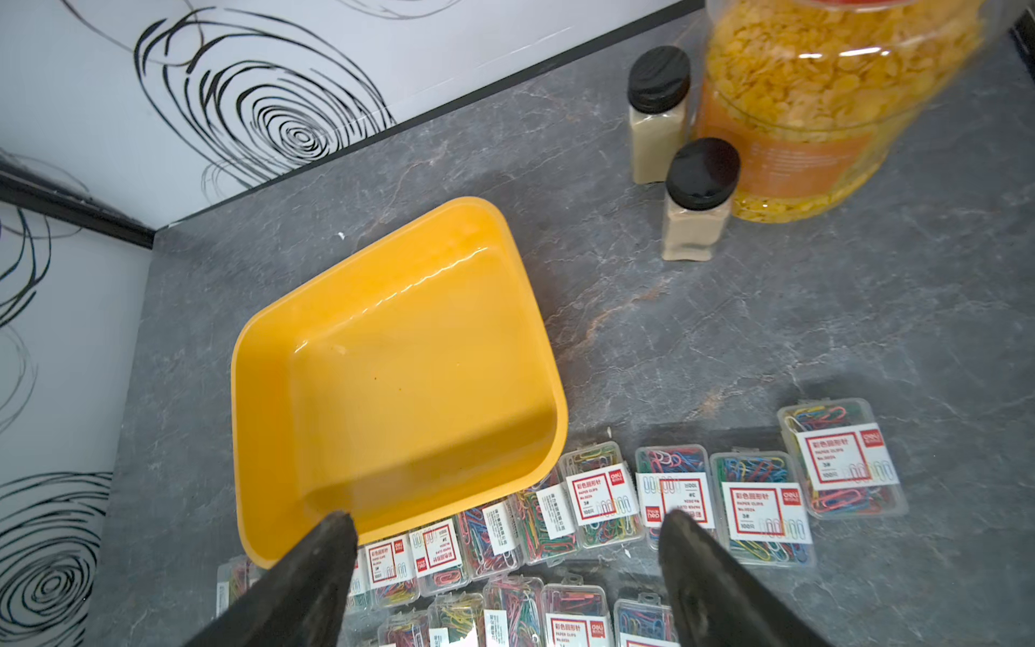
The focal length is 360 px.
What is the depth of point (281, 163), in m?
0.586
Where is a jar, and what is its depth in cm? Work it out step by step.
Position in the image: (659, 75)
Endpoints: (629, 114), (687, 114)
Span in pixels = 687 - 629 = 58 px
Physical span ≈ 4.2 cm
Depth = focal length · physical span / span in pixels = 360 · 4.2 / 58 = 26.1 cm
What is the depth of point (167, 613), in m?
0.469
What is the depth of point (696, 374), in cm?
30.6
